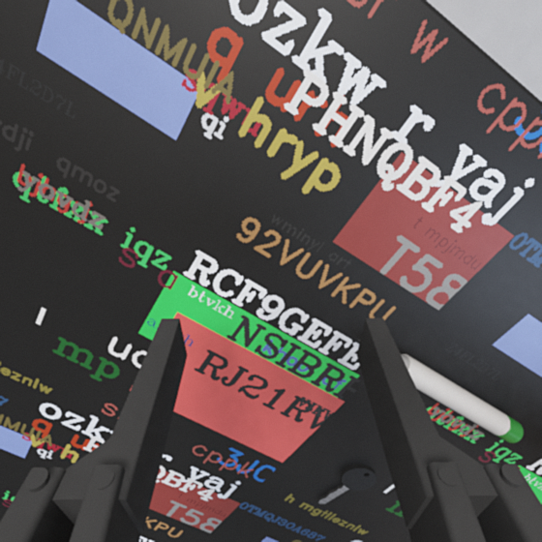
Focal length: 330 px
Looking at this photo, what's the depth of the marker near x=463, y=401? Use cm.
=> 18.9cm.
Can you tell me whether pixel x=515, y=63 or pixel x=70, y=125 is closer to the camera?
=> Pixel x=70, y=125.
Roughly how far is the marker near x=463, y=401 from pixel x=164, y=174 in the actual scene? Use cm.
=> 20.2cm.
